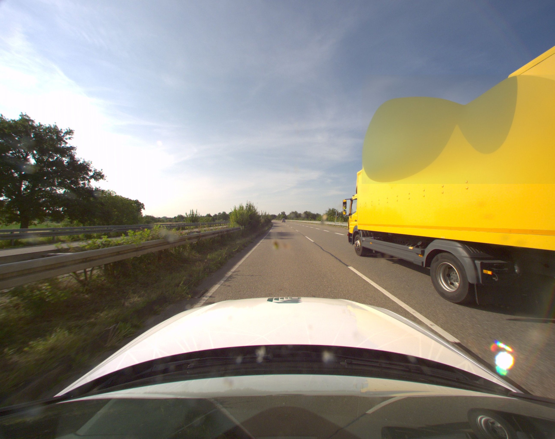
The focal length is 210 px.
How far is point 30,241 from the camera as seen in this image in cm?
1204

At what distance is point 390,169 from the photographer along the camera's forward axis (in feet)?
18.4

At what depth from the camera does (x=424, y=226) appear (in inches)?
171

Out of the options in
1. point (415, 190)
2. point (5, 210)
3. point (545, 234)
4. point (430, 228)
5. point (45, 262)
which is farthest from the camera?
point (5, 210)

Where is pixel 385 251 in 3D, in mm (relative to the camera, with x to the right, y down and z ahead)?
(3093, 986, 6194)

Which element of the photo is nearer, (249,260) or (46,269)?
(46,269)

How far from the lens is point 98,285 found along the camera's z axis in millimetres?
3857

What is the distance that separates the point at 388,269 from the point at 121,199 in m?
74.9

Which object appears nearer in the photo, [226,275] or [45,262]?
[45,262]

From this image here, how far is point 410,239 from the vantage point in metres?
6.17

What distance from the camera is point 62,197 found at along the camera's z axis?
26182 millimetres

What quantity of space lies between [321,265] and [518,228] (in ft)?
15.2

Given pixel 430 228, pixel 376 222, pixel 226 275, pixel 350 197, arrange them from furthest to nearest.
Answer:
pixel 350 197, pixel 376 222, pixel 226 275, pixel 430 228

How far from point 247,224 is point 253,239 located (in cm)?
310

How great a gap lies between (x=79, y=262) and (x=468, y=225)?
6.36m

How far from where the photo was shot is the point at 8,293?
2792 mm

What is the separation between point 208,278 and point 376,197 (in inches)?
217

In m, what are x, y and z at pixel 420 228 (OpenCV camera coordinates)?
(2.98, 0.22, 4.45)

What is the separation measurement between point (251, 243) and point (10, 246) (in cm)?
1230

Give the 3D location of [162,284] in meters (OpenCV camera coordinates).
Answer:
(-2.44, 1.33, 4.25)

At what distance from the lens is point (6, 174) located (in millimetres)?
21903

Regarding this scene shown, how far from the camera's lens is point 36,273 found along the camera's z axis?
9.17ft

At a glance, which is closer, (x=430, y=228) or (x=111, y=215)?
(x=430, y=228)
